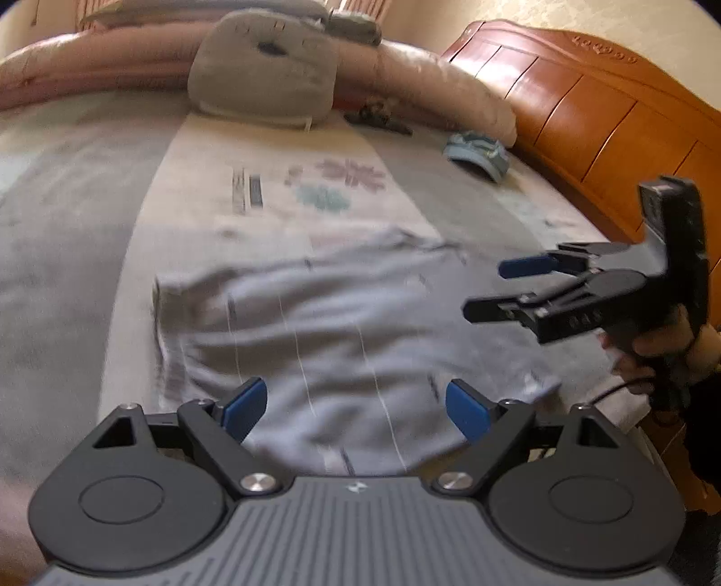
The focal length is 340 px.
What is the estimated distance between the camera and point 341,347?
0.727 feet

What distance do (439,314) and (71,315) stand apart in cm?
30.2

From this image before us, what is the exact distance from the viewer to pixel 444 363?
0.799 ft

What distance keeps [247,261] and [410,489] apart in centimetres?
24.9

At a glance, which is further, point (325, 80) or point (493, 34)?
point (493, 34)

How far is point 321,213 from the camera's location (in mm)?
366

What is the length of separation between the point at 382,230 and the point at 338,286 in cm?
13.8

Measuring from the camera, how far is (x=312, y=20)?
1.902 ft

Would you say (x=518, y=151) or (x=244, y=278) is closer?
(x=244, y=278)

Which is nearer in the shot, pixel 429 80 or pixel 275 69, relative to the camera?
pixel 275 69

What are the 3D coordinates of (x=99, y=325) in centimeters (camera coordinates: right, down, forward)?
(-18.0, 1.5, 18.4)

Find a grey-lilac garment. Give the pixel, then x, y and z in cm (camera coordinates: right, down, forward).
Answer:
(315,325), at (-2.8, 1.4, 22.5)

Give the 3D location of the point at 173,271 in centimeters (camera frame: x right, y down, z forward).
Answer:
(-14.6, -2.6, 23.8)

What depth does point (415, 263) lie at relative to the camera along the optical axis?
33.0 centimetres

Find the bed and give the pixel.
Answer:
(67, 216)

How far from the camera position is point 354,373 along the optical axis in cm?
21.3

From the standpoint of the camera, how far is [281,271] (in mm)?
253

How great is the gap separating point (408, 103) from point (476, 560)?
3.310 ft

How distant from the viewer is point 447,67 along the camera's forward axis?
86.5cm
